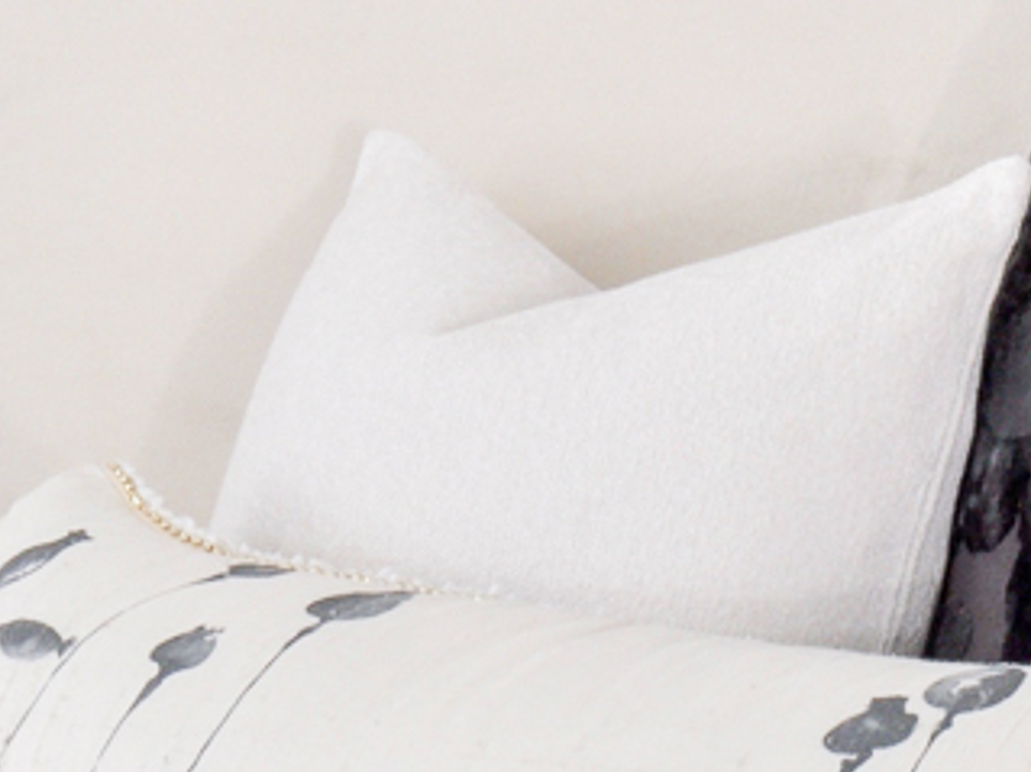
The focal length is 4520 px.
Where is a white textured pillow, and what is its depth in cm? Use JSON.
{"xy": [628, 408], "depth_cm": 200.5}
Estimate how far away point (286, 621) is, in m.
1.882
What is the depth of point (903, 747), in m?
1.772
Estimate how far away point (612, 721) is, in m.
1.799
